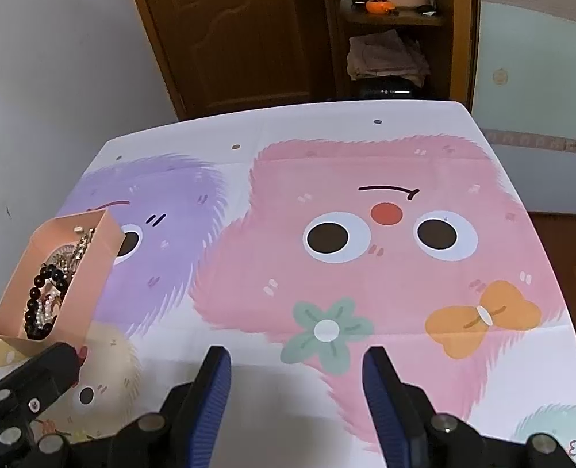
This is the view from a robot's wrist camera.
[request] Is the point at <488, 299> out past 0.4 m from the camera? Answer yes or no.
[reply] no
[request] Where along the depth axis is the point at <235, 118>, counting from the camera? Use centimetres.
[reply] 57.0 cm
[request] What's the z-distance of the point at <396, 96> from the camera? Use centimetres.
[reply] 113.6 cm
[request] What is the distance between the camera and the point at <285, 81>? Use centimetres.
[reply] 160.4 cm
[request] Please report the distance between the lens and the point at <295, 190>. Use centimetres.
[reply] 41.1 cm
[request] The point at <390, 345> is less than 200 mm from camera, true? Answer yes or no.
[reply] no
